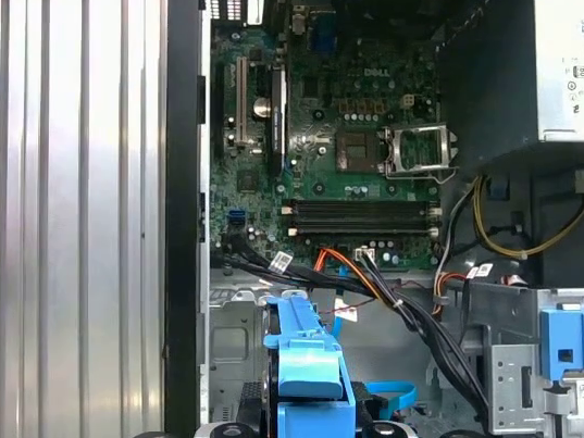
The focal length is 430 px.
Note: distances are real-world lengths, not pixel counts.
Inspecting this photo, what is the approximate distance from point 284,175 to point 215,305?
189 millimetres

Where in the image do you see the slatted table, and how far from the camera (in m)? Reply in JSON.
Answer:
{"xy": [67, 188], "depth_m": 0.425}

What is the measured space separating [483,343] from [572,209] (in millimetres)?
159

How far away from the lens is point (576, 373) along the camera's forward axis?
0.298m

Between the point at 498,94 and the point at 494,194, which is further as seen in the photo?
the point at 494,194

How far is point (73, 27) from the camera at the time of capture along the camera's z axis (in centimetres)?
44.0

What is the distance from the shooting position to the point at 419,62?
459 mm

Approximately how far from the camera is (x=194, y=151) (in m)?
0.268

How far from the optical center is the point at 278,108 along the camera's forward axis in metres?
0.366

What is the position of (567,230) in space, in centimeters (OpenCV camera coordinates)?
(24.7, 1.1, 39.5)

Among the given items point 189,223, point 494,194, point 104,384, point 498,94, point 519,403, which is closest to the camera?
point 189,223

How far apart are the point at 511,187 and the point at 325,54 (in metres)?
0.241

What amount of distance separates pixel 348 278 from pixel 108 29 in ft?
1.155

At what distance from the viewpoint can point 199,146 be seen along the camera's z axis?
10.76 inches

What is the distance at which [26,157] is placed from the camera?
42.3 centimetres

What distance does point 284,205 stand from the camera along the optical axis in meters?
0.413

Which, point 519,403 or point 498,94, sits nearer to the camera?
point 519,403

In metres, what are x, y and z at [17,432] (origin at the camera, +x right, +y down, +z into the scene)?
(-0.269, 0.209, 0.399)
